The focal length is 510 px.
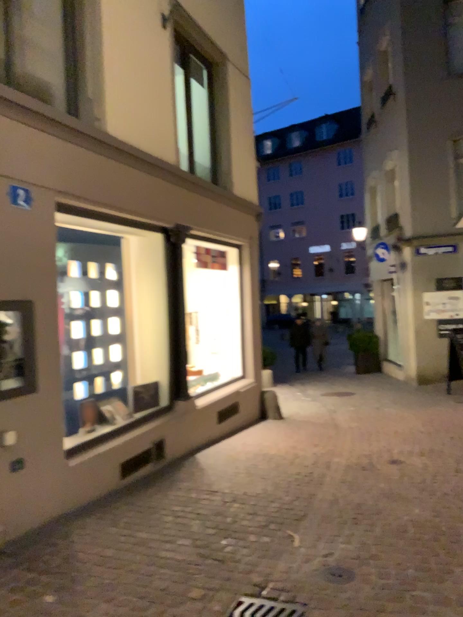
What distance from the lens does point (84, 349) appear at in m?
4.87

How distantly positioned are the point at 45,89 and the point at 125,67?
879 millimetres

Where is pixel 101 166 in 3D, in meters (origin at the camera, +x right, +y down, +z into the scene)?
(-1.10, -1.16, 4.39)

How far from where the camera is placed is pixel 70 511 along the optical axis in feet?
12.8

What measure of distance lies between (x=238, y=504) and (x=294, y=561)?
1.04 metres

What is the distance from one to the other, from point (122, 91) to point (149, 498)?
3.59m

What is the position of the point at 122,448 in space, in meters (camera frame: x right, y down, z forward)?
(-0.97, 1.32, 4.63)

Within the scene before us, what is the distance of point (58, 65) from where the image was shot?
4312mm

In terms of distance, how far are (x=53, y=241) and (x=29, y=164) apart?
0.56 meters

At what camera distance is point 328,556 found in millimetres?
3133

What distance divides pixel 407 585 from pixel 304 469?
2.25 m

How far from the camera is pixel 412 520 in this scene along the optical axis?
3629mm

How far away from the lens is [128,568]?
9.91 ft

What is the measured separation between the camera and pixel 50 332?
3.75m

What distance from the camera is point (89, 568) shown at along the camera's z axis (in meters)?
3.02

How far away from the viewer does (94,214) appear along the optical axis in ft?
14.4

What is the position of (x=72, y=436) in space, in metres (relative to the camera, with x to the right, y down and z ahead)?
(-1.42, 1.21, 4.62)
